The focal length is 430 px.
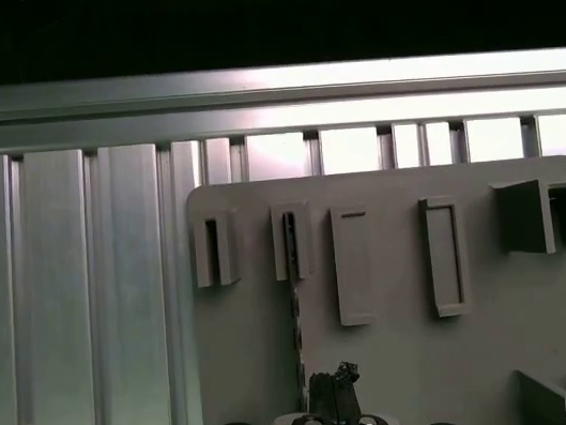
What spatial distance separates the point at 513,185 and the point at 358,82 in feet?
0.31

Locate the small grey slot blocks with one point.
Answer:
(290, 243)

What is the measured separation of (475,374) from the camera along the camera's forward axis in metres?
0.21

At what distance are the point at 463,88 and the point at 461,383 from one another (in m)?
0.16

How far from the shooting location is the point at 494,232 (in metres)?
0.21

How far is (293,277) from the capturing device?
20.0 centimetres

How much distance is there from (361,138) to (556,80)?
0.12m

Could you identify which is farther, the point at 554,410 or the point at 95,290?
the point at 95,290

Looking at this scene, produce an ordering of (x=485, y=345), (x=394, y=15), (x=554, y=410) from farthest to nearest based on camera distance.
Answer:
(x=394, y=15) → (x=485, y=345) → (x=554, y=410)

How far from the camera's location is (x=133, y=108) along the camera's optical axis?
232 millimetres

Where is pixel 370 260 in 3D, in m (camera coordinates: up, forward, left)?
(-0.024, 0.208, -0.044)

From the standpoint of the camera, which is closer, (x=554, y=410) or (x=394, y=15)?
(x=554, y=410)

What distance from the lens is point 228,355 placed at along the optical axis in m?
0.22

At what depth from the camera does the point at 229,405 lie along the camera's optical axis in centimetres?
21.5

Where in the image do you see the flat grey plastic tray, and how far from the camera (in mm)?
[409, 366], 213 mm

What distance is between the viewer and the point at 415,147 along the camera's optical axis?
22.5 centimetres

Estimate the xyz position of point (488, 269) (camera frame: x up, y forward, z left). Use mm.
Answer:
(-29, 214, -106)

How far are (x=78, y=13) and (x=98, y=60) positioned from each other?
0.12m

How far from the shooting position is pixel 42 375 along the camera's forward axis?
0.732ft

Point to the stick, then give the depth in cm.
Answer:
(294, 313), 21.2 cm
